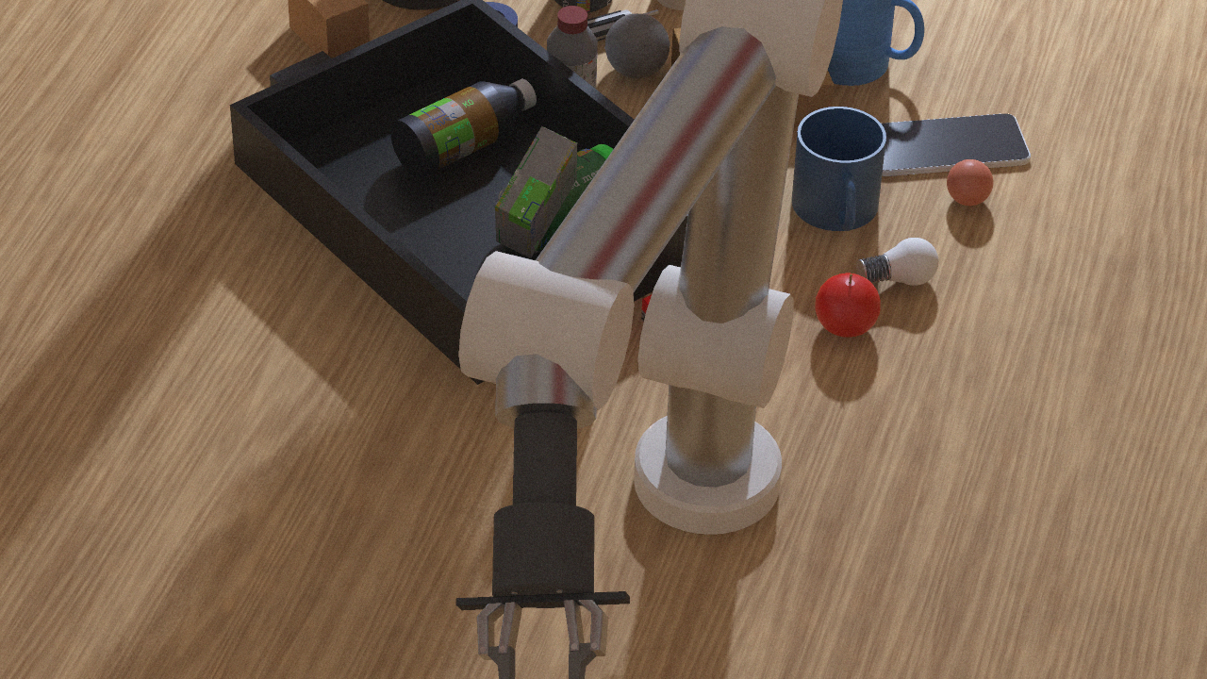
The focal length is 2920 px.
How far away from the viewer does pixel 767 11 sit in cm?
228.6

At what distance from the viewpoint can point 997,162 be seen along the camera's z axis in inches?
114.89

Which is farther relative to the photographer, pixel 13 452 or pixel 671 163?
pixel 13 452

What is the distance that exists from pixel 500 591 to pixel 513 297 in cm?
22.2

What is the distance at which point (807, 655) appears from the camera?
244.9cm

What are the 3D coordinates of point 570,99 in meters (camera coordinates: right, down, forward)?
(-0.033, -0.239, 2.907)

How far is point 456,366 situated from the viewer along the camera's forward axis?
8.848 ft

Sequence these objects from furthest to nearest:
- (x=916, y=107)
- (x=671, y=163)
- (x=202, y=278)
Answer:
(x=916, y=107) → (x=202, y=278) → (x=671, y=163)

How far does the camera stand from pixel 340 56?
114.64 inches

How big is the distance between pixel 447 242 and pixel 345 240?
10.5 centimetres

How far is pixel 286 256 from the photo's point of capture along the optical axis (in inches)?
110.39

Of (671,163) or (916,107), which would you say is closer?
(671,163)

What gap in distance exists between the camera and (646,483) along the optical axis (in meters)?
2.547

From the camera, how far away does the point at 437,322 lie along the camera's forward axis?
269.2 centimetres

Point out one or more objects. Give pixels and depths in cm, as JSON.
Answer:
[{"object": "mug", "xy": [838, 168], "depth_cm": 279.3}, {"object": "box", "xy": [536, 191], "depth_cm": 267.6}]

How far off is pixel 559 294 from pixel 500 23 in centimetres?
82.1

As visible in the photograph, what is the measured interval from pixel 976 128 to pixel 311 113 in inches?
26.42

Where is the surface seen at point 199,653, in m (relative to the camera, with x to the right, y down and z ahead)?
(-0.338, 0.262, 2.437)
